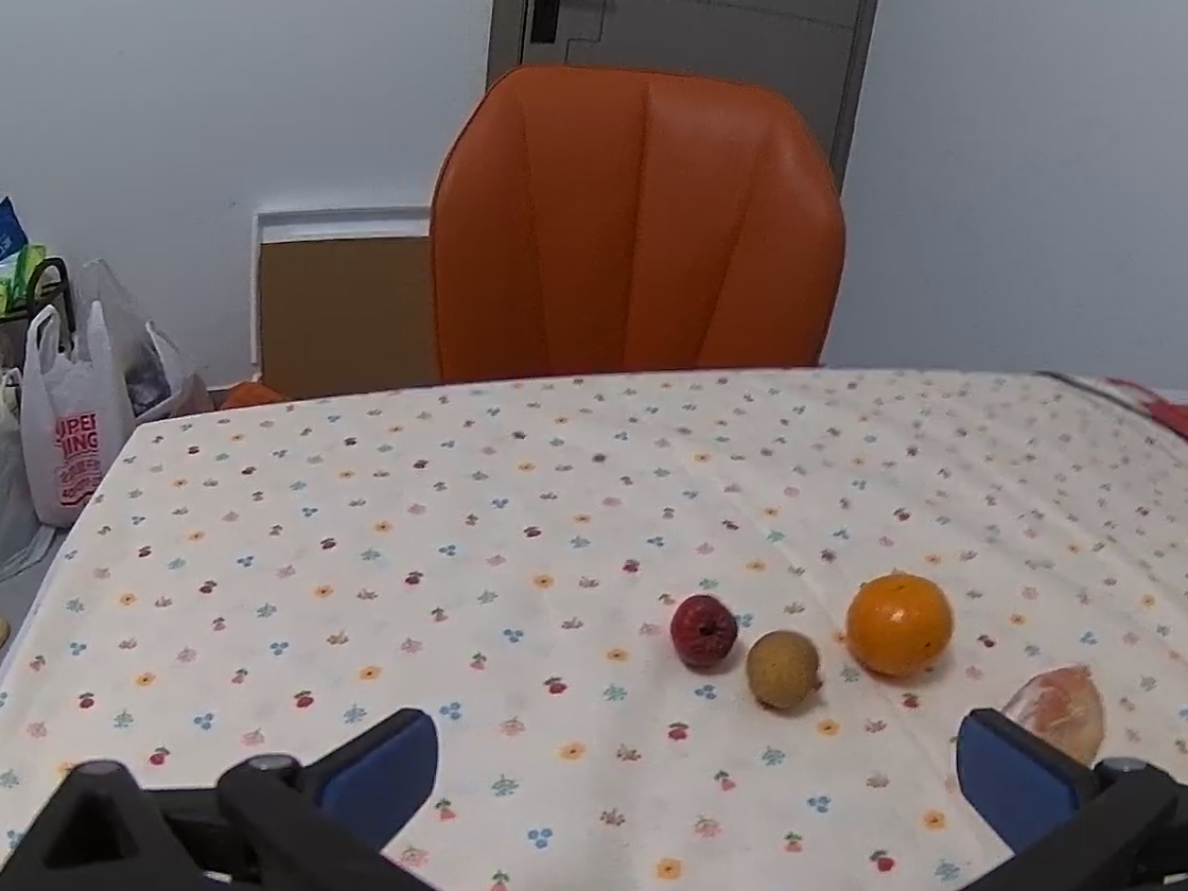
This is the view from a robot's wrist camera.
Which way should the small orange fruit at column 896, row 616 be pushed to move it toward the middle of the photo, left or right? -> Left.
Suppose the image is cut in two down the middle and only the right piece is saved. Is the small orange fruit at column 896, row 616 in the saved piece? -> Yes.
